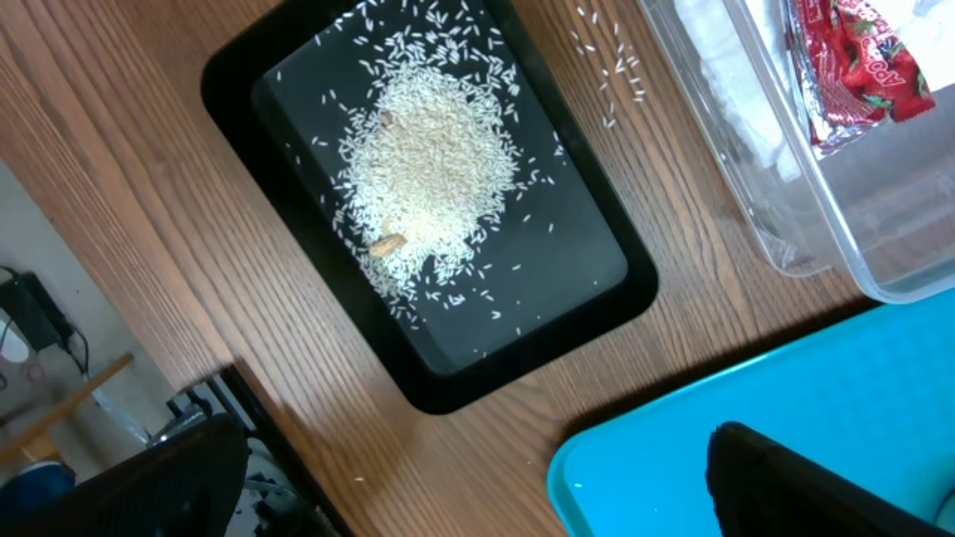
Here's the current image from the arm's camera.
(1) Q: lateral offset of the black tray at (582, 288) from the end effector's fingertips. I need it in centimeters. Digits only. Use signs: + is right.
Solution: +7.3
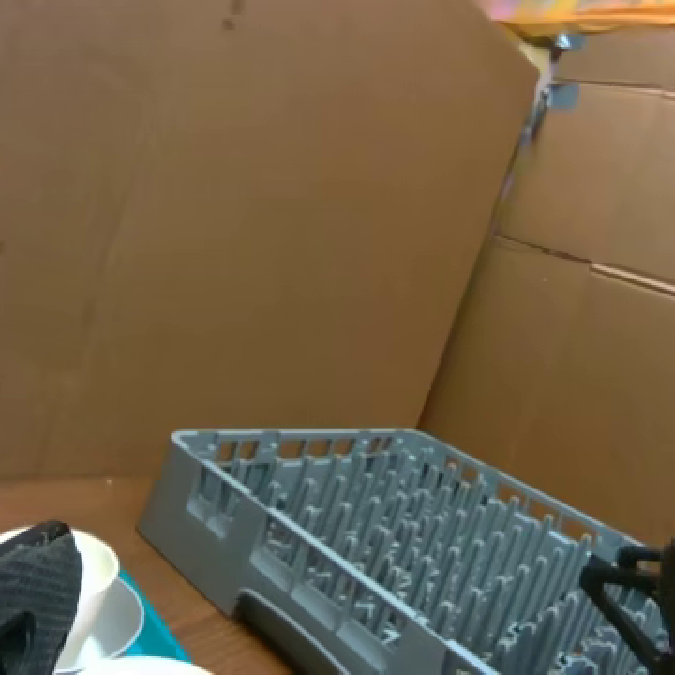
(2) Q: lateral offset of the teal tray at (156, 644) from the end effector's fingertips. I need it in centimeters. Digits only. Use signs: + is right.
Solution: -16.1
